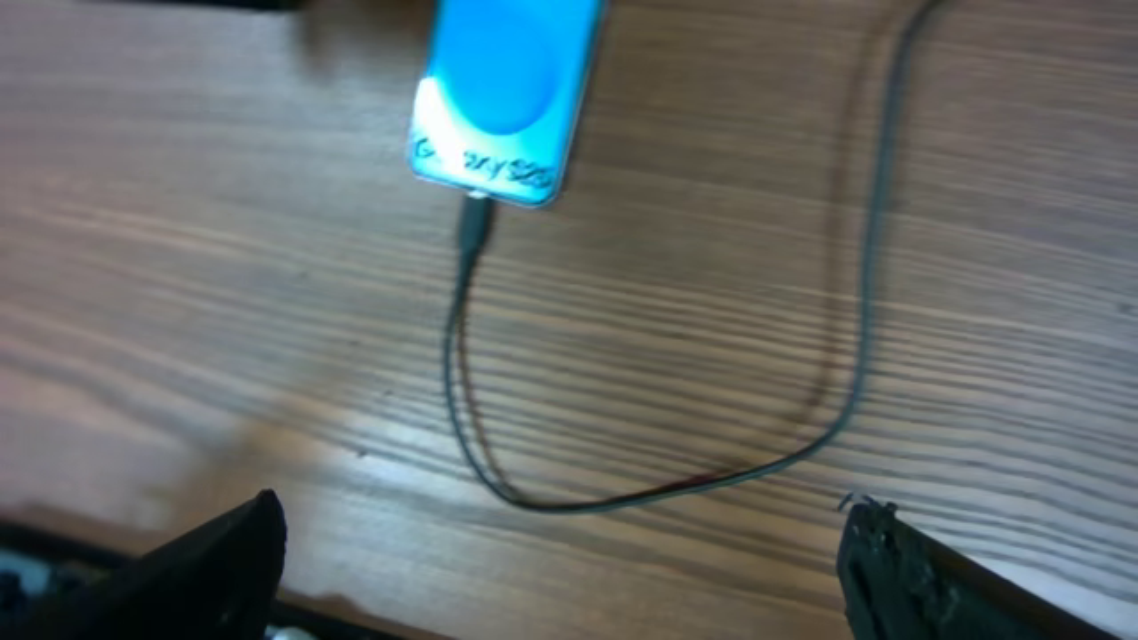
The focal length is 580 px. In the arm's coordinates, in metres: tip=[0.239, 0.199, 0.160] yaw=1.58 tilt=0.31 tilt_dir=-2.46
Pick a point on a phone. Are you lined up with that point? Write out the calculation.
Phone: at (500, 95)
Spot straight below the gripper: (640, 325)
Error right in the image ~ -0.061 m
Error up in the image ~ 0.100 m
Image right, in the arm's axes = (cos(yaw), sin(yaw)) = (cos(1.58), sin(1.58)) = (-0.009, 1.000)
Image up, in the arm's axes = (-sin(yaw), cos(yaw)) = (-1.000, -0.009)
Move = error right * image right + error up * image up = -0.061 * (-0.009, 1.000) + 0.100 * (-1.000, -0.009) = (-0.099, -0.062) m
New position = tip + move = (0.239, 0.199) + (-0.099, -0.062) = (0.140, 0.137) m
Length of the move = sqrt((-0.099)**2 + (-0.062)**2) = 0.117 m
Lined up (within 0.02 m)? 0.117 >= 0.02, so no
